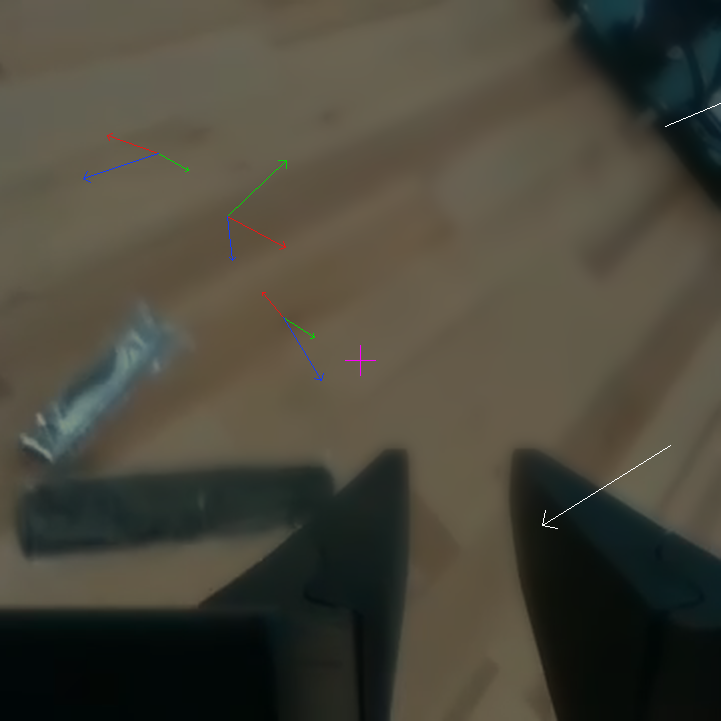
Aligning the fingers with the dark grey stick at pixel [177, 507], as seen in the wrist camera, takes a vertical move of 0.09 metres down.
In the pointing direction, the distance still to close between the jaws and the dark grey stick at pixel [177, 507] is 0.13 metres.
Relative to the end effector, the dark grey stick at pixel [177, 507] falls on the left.
